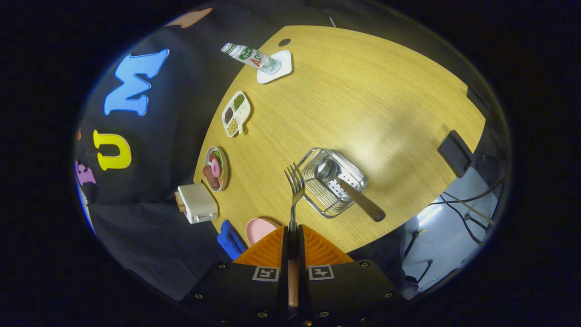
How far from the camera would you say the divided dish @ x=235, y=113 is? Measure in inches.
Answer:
It's about 19.2 in away.
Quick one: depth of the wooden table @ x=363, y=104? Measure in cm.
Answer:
Looks like 24.7 cm.
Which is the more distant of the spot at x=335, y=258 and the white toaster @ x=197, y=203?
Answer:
The white toaster @ x=197, y=203, I'd say.
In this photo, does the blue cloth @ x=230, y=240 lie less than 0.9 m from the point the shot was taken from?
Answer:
Yep.
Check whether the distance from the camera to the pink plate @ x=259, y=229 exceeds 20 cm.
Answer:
Yep.
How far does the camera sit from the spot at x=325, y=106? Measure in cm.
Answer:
Depth: 29.8 cm.
